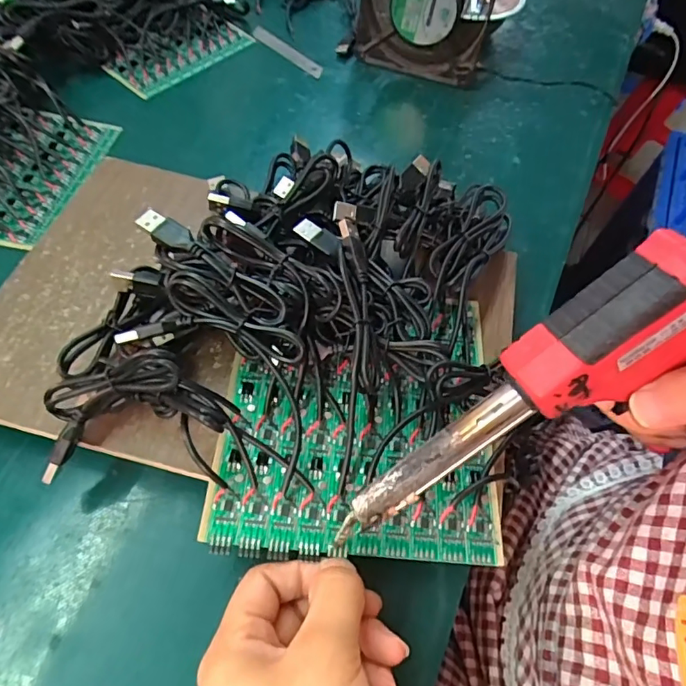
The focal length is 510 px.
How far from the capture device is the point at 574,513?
345 millimetres

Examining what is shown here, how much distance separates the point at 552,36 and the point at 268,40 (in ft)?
1.067

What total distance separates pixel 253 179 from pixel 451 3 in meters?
0.234

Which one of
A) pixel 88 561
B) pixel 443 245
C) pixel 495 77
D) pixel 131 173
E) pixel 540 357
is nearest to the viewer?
pixel 540 357

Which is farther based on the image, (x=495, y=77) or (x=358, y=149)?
(x=495, y=77)

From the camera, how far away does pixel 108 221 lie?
33.2 cm

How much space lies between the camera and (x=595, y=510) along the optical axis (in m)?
0.340

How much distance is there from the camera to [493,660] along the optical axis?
0.320 m

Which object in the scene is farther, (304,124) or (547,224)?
(304,124)

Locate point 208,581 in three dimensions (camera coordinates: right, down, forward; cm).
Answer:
(-6.7, 11.9, 25.3)

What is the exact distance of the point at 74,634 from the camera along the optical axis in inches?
9.34

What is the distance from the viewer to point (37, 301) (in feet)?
0.963

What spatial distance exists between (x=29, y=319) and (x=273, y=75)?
32.3cm

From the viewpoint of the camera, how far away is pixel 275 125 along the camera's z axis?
445 mm

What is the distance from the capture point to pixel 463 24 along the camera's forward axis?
20.04 inches

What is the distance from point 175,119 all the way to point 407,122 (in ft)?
0.686

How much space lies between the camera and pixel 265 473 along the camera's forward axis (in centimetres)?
25.2

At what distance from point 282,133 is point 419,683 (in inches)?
16.10

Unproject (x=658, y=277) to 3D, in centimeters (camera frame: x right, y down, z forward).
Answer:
(11.4, -2.4, 18.3)

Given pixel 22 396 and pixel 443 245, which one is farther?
pixel 443 245

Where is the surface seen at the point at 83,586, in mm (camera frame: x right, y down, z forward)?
(-127, 119, 249)

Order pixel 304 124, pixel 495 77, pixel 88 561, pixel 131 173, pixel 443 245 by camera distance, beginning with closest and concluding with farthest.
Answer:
pixel 88 561 → pixel 443 245 → pixel 131 173 → pixel 304 124 → pixel 495 77

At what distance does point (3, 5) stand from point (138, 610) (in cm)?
46.3
